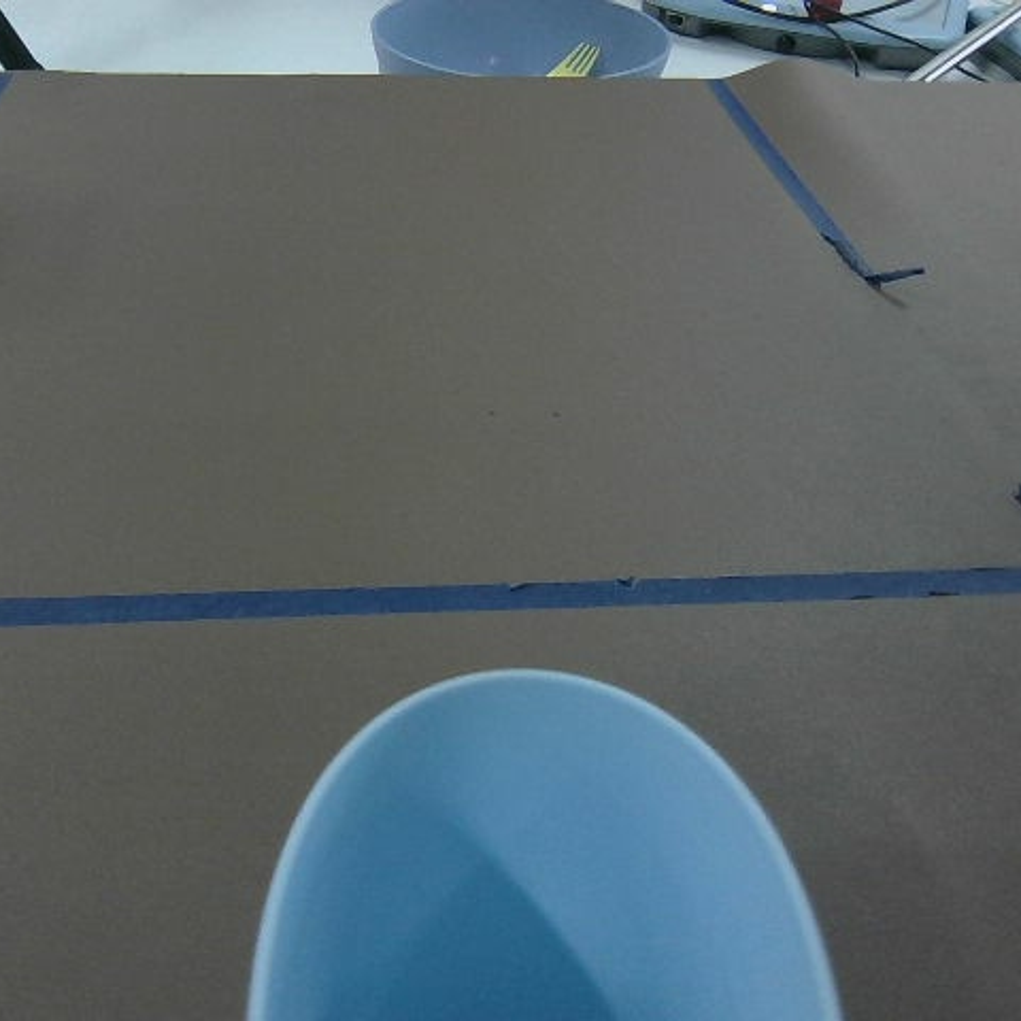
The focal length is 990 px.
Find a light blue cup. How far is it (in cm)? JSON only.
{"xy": [524, 849], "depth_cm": 17.9}
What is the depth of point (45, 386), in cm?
33.4
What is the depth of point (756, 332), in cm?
37.4
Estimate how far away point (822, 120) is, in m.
0.527
